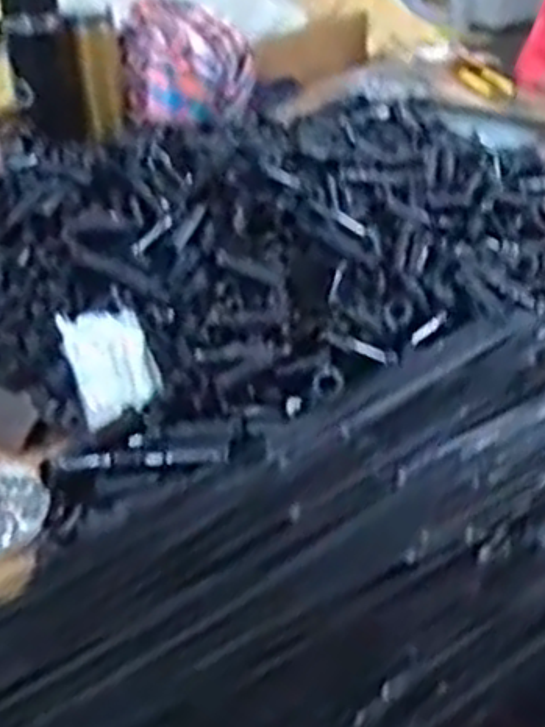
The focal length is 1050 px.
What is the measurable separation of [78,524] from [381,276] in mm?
331

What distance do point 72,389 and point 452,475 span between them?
1.138ft

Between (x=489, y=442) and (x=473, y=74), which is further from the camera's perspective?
(x=473, y=74)

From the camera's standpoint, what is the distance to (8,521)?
74.5cm

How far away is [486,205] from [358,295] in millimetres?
229

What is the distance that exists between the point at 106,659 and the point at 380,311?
399 mm

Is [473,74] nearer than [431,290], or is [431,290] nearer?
[431,290]

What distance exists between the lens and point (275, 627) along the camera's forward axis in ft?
1.864

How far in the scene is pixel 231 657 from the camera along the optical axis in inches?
21.77

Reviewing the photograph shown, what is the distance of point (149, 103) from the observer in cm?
129.8

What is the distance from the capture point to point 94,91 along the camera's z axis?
1274 millimetres

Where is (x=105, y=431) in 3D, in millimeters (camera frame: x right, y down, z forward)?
(-117, 48, 783)

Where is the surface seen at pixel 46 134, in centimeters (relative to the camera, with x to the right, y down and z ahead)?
(-25.3, -26.1, 123.4)

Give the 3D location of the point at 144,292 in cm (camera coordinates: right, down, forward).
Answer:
(-10.7, -6.1, 92.0)

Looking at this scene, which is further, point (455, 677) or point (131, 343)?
point (131, 343)

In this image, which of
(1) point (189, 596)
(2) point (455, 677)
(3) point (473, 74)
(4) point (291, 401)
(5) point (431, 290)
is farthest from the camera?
(3) point (473, 74)

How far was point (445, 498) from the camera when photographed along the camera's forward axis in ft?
2.079

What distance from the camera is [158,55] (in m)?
1.317

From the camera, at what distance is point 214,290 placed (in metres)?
0.888

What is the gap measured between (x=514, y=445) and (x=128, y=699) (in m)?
0.280

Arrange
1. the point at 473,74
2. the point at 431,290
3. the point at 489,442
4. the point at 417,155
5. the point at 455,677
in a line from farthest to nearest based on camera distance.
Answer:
the point at 473,74
the point at 417,155
the point at 431,290
the point at 489,442
the point at 455,677

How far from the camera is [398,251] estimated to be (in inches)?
36.44

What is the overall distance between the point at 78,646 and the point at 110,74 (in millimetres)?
875
